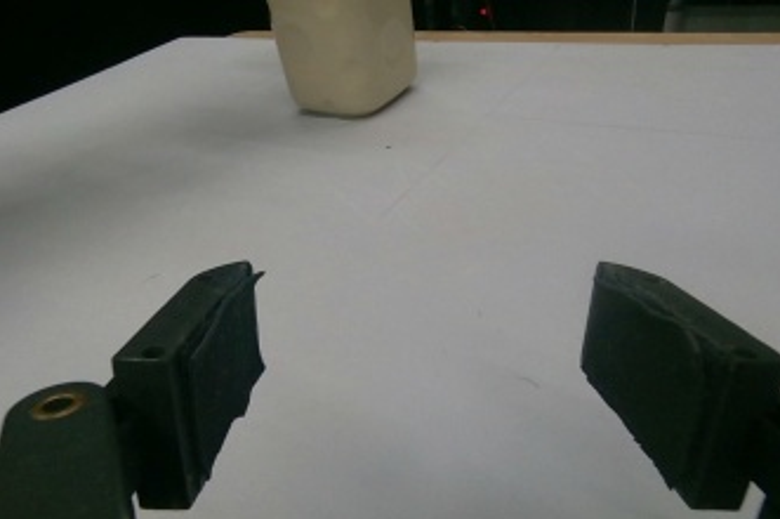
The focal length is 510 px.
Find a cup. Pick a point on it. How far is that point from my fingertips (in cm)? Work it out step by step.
Where the fingertips would meet: at (420, 322), depth: about 11.2 cm
Cup: at (345, 55), depth: about 33.3 cm
Ahead = object depth - fingertip depth = 33.3 - 11.2 = 22.1 cm
Right of the fingertips: about -3.1 cm
Down from the fingertips: about -15.8 cm
Distance = sqrt(ahead^2 + right^2 + down^2) = sqrt(22.1^2 + (-3.1)^2 + (-15.8)^2) = 27.3 cm
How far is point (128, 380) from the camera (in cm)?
7.0
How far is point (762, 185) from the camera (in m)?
0.230
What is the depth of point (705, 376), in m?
0.072
